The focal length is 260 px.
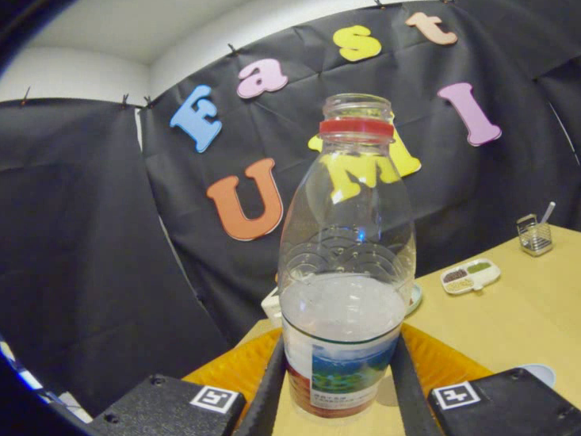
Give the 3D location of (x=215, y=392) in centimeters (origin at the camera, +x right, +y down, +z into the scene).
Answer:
(-2.9, 6.7, 6.7)

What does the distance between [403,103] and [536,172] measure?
0.53 meters

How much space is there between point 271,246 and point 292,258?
789 millimetres

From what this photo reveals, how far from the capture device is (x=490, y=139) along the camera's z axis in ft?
1.95

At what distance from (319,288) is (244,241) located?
833 millimetres

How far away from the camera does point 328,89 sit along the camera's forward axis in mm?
727

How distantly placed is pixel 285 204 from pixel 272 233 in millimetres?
121

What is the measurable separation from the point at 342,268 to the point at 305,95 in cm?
81.2

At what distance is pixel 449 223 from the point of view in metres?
0.67

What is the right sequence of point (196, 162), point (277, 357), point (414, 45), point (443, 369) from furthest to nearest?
point (196, 162), point (414, 45), point (277, 357), point (443, 369)

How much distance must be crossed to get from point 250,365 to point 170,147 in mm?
1000

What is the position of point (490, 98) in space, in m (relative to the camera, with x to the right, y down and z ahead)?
(0.611, -0.460, 0.562)

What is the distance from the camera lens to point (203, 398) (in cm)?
6.2

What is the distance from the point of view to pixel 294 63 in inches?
29.01

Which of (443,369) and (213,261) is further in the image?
(213,261)

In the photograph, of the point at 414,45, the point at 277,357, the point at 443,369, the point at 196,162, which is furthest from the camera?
the point at 196,162

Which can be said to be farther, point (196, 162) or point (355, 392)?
point (196, 162)

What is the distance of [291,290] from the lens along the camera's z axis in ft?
0.32

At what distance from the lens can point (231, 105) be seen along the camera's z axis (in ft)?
2.67

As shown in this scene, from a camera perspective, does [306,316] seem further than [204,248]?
No

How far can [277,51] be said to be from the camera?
2.428 ft

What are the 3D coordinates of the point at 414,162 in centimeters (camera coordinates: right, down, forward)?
(35.7, -19.4, 68.7)

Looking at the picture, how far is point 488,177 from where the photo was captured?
2.004 ft
